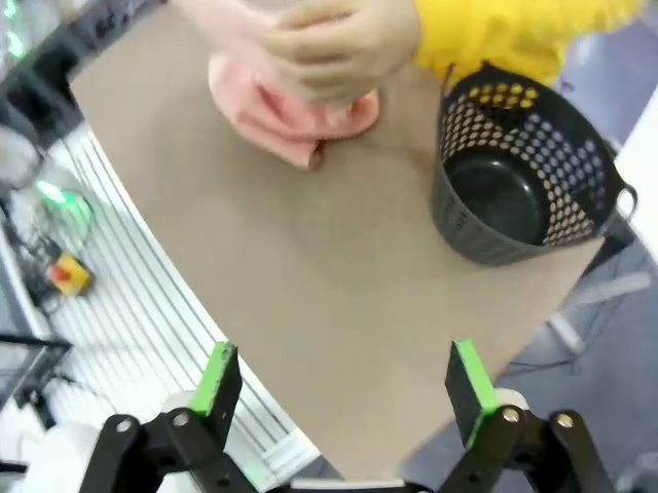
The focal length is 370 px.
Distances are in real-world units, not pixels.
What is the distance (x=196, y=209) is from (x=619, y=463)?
1.998 m

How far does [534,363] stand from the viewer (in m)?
1.331

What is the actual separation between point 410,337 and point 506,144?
346 millimetres

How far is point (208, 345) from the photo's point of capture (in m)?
0.700

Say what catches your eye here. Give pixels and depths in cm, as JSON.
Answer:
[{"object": "dark perforated basket", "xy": [484, 230], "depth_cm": 38.4}]

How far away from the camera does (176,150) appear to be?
2.154 ft

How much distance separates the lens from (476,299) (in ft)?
1.789

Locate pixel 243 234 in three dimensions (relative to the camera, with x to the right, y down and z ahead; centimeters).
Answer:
(-14.3, -2.9, 60.0)

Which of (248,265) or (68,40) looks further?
(68,40)

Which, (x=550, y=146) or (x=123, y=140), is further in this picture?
(x=123, y=140)

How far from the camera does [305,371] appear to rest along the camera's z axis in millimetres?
540

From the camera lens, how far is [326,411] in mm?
523

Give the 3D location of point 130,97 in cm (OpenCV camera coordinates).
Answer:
(-45.7, -35.5, 71.2)

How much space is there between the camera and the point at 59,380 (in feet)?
2.277

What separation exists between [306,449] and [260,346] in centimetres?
25.0

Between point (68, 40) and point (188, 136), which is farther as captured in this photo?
point (68, 40)

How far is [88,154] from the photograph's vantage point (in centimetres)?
85.8

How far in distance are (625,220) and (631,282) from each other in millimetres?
342
